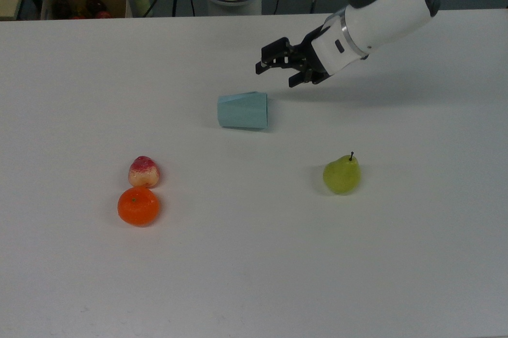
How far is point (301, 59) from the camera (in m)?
0.793
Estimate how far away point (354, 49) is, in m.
0.705
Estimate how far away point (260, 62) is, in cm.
82.2
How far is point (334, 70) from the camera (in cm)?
69.4
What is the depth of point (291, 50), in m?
0.776
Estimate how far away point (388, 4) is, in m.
0.634
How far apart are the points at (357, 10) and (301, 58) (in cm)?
14.9
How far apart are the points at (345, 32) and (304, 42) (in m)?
0.095
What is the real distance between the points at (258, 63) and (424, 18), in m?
0.318
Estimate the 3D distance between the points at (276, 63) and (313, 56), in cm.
7.9
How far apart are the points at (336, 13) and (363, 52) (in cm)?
8.0
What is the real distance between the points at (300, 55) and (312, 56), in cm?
3.2
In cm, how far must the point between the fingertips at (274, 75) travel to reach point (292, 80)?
4.4
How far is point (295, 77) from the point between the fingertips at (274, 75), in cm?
4.7
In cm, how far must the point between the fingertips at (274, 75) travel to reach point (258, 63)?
5.5
